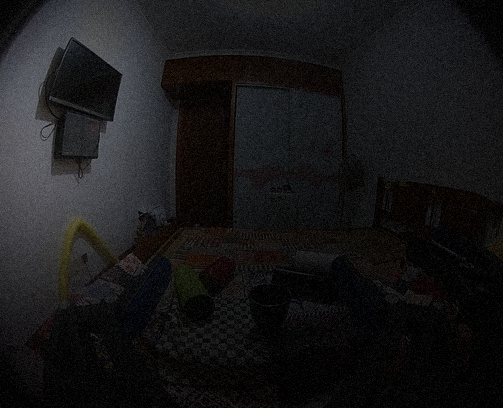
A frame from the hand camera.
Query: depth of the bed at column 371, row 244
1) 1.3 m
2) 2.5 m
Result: 1
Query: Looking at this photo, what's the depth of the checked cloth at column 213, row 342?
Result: 0.3 m
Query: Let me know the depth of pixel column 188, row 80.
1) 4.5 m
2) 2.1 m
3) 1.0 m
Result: 2
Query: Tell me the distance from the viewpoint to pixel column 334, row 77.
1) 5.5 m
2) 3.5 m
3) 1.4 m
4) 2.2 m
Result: 4
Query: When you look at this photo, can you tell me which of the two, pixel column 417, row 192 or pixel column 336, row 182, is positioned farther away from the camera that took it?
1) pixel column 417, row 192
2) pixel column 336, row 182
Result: 2
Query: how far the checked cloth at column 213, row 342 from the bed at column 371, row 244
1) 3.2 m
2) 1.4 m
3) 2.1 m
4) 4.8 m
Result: 2
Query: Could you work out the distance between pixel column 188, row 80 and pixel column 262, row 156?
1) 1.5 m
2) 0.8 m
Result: 1
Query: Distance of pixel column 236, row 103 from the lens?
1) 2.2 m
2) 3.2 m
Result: 1
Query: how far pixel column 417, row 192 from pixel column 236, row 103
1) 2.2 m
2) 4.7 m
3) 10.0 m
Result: 1
